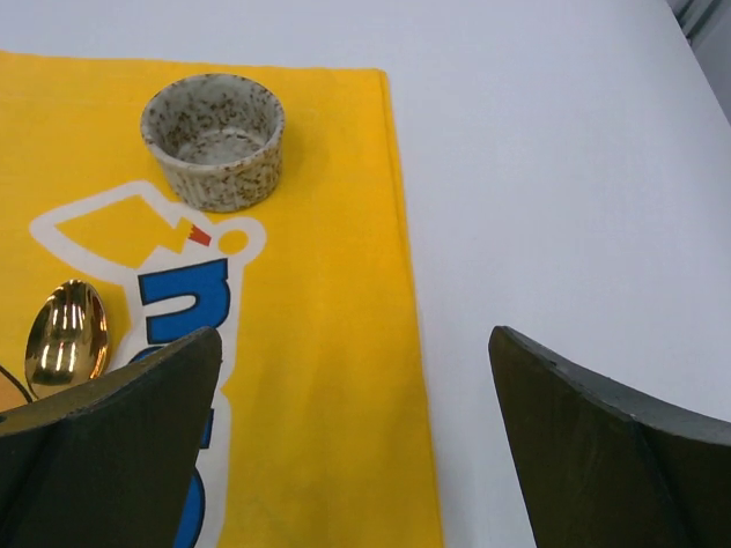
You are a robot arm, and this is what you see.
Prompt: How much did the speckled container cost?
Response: The photo can't tell us what it cost.

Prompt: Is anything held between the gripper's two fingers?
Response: No, the dark fingers are open with nothing held between them.

Prompt: How far from the camera would you say the spoon bowl at x=67, y=331 is?
Response: The photo places the spoon bowl at x=67, y=331 at a depth of 18.8cm.

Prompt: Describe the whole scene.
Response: A yellow cloth with a white-outlined design and blue lettering lies on a white surface, with a speckled grey round container and a shiny gold spoon on it. Part of an orange-brown item shows at the left edge. Two dark gripper fingers reach in from the bottom corners, and the right side of the surface is bare.

